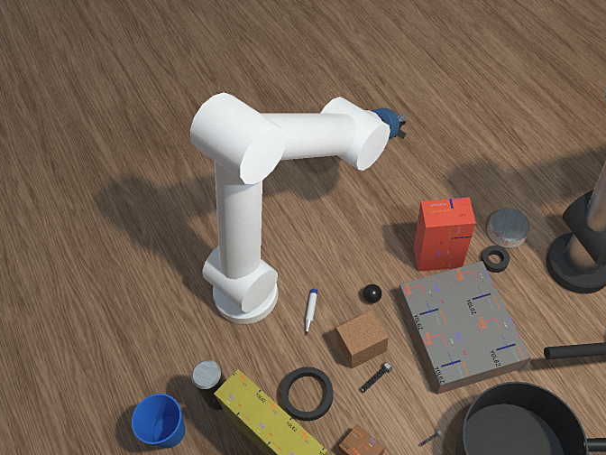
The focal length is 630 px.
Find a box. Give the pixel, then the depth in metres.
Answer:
(462, 327), 1.202 metres

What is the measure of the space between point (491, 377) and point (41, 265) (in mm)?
988

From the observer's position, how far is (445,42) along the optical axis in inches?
66.88

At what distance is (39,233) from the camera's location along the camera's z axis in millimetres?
1457

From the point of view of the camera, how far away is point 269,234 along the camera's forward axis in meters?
1.412

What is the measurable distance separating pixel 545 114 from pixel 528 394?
2.444 feet

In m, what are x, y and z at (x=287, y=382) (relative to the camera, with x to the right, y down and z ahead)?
(-0.030, 0.296, 1.203)

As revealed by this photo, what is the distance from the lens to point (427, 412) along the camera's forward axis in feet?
3.864

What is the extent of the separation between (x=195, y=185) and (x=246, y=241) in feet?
1.403

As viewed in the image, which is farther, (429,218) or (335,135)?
(429,218)

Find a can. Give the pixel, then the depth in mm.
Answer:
(508, 227), 1337 mm

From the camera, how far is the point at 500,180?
144.7 centimetres

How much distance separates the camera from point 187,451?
1.170 m

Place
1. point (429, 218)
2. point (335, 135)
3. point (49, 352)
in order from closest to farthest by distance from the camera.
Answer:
point (335, 135)
point (429, 218)
point (49, 352)

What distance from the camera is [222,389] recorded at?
105.9cm

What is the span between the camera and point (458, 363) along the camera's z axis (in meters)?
1.165

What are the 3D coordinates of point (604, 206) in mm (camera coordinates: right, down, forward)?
(518, -36, 1074)

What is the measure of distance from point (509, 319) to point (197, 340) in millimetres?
620

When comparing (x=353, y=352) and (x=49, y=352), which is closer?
(x=353, y=352)
